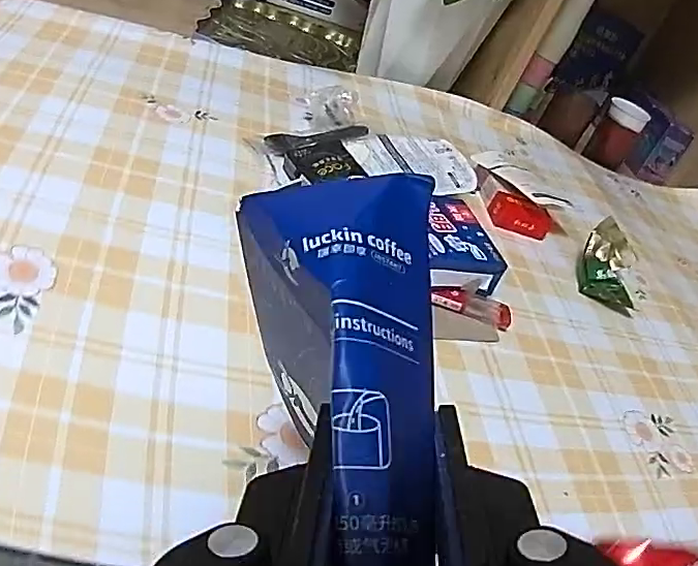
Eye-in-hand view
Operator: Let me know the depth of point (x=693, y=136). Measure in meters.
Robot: 0.938
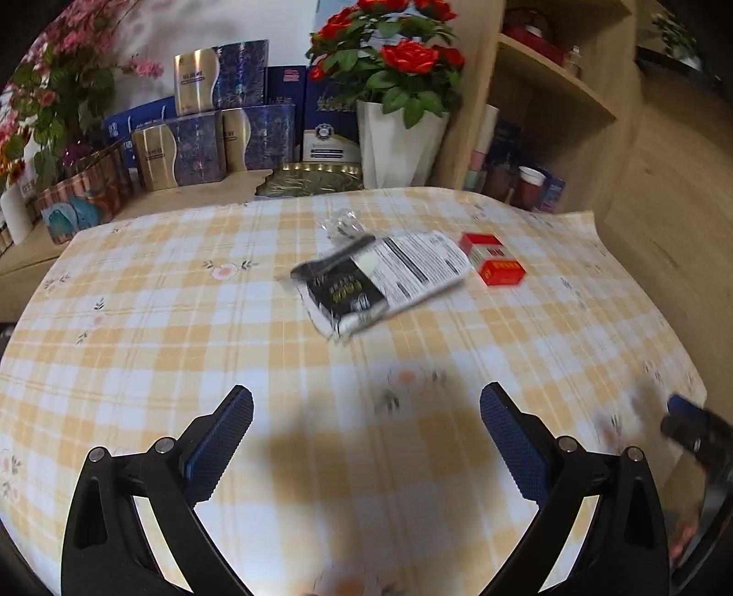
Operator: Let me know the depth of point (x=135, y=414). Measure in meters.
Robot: 0.154
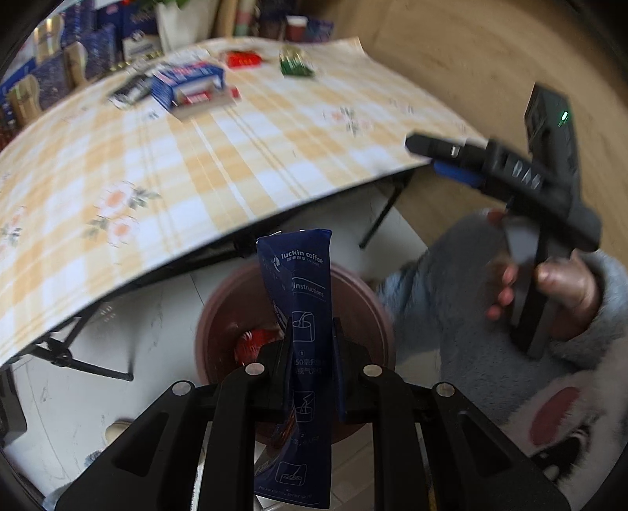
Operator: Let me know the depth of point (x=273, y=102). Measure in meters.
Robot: 0.255
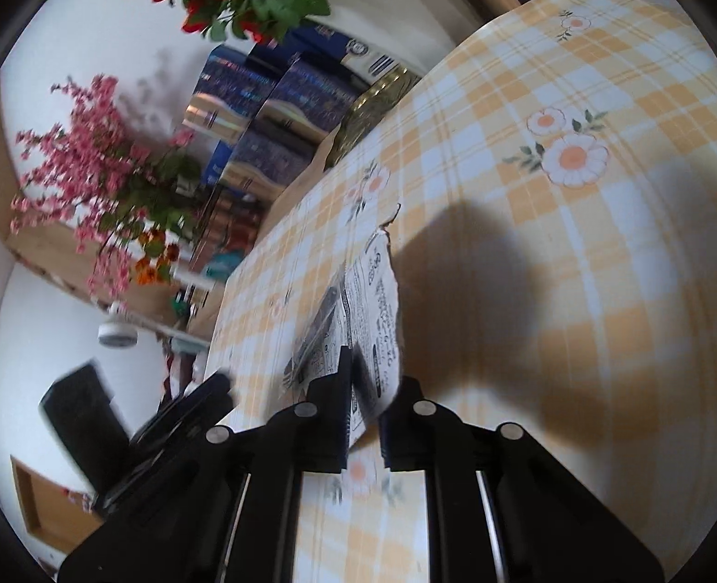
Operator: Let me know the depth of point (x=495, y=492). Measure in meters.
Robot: 0.051
